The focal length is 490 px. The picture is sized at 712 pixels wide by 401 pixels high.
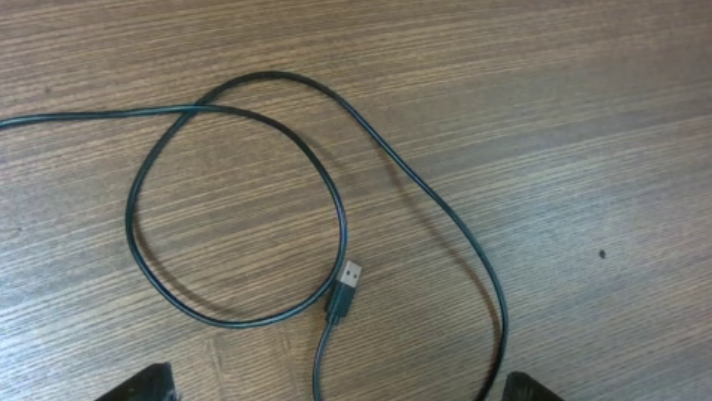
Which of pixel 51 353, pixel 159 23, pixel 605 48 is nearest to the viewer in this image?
pixel 51 353

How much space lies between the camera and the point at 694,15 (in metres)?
0.373

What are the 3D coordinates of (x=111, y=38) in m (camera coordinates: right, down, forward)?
(-0.127, -0.084, 0.251)

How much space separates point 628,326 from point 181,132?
299mm

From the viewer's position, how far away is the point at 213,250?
0.816 ft

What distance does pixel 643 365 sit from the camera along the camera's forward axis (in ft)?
1.024

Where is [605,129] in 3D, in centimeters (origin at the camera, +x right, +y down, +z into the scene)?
(16.8, -4.8, 33.3)

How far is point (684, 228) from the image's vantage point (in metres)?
0.339

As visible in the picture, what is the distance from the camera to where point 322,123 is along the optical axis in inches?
10.88

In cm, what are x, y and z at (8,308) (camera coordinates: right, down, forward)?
(-16.2, 5.1, 21.8)

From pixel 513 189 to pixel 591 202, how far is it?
59 millimetres

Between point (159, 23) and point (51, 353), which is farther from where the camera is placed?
point (159, 23)

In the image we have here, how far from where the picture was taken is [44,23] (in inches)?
9.56

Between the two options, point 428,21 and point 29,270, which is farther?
point 428,21

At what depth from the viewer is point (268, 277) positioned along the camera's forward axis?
0.835 ft

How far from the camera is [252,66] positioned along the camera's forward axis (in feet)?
0.886

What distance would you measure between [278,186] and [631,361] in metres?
0.250

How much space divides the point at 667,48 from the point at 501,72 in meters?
0.144

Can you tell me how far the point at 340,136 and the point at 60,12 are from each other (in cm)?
15.7

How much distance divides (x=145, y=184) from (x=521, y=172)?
0.221m

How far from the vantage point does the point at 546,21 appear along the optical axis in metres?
0.333

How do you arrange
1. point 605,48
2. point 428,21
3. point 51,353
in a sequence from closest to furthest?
point 51,353 → point 428,21 → point 605,48

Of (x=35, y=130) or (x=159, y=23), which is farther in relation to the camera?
(x=159, y=23)
